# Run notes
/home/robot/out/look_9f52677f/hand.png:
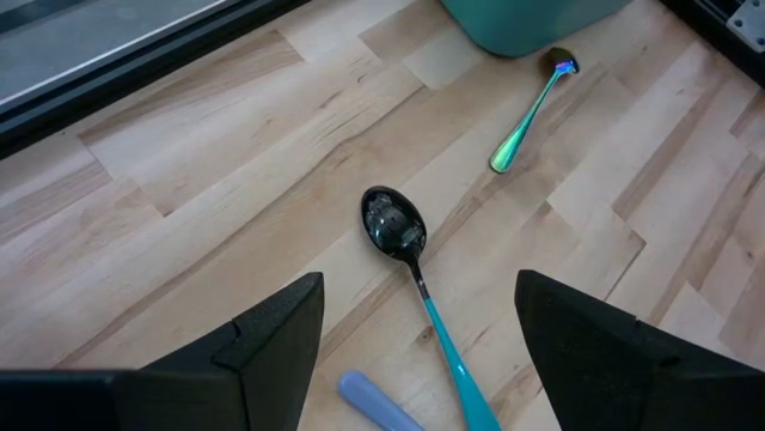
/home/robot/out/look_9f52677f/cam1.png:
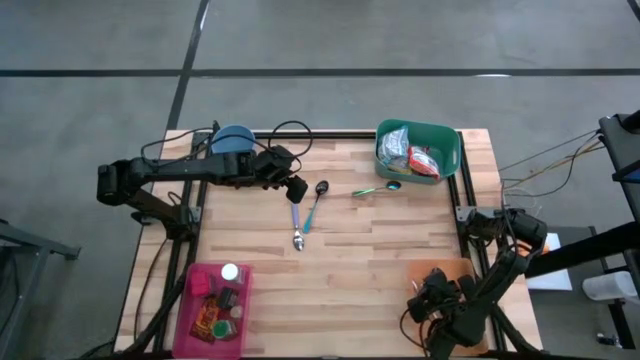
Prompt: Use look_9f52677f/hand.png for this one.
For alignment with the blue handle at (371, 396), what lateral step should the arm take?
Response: Left by 0.8 in.

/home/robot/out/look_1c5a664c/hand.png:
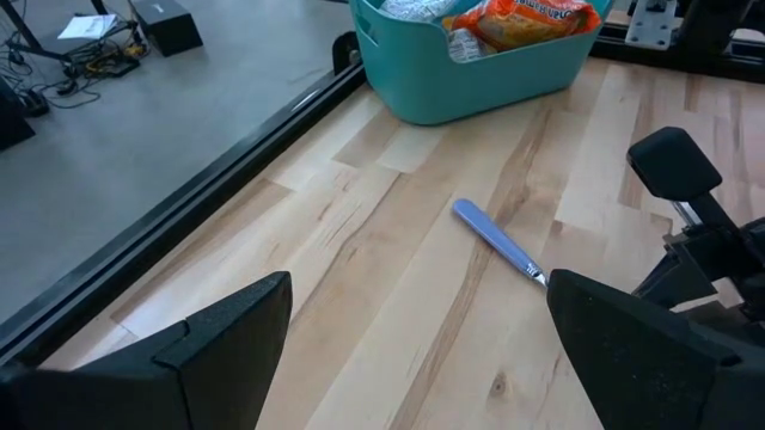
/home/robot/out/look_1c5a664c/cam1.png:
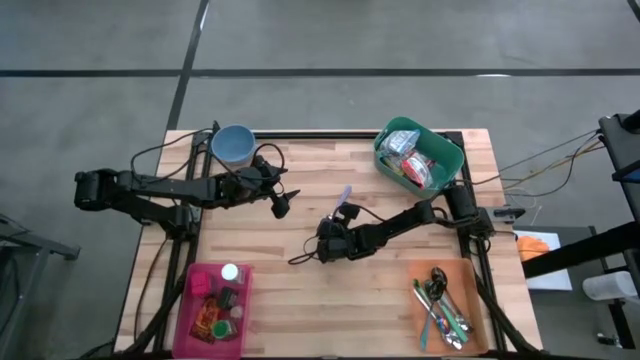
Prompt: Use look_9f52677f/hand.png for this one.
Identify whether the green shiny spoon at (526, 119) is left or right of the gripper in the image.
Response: Right.

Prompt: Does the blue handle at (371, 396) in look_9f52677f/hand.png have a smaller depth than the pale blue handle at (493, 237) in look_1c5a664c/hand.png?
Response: Yes.

